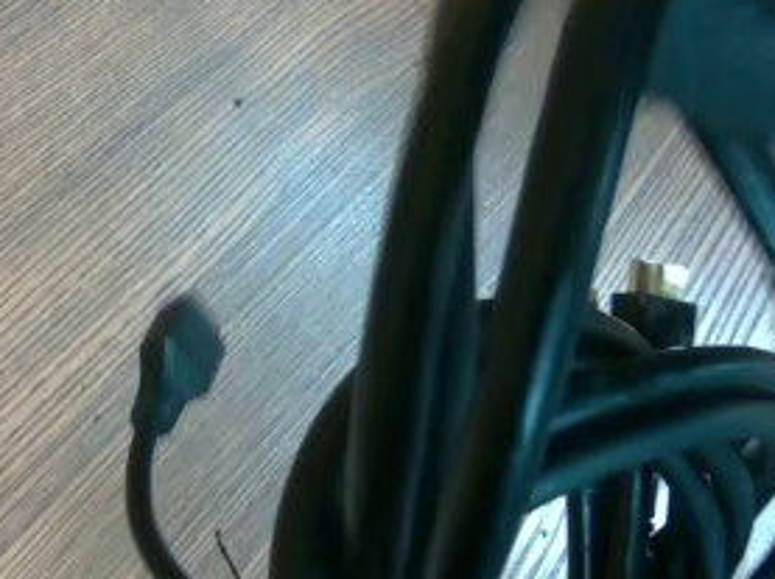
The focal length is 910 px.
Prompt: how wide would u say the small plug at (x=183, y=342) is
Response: 2.6 cm

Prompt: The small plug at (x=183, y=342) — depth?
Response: 31.9 cm

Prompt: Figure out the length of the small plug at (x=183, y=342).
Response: 4.7 cm

